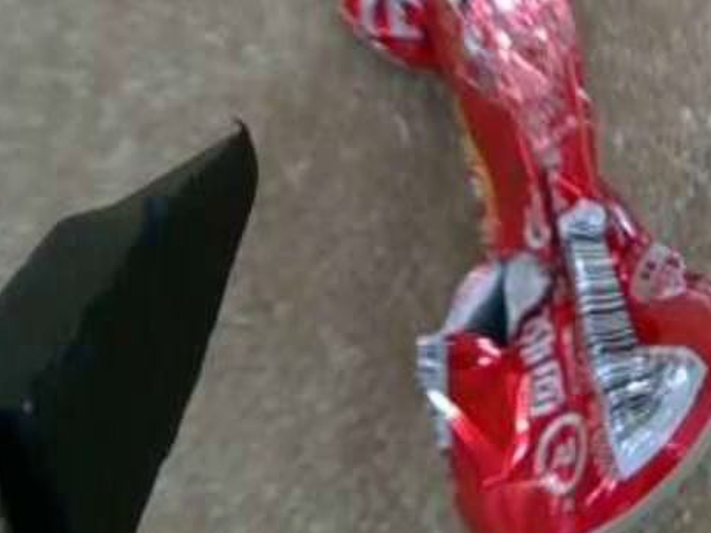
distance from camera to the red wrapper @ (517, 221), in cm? Roughly 14.1cm.
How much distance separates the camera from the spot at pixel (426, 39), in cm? 16.1cm, roughly.
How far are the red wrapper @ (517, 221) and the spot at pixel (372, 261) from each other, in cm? That's roughly 4.2cm.
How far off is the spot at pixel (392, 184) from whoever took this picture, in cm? I'd say 17.5cm.
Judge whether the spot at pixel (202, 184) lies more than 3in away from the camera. Yes
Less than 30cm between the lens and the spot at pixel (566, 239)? Yes
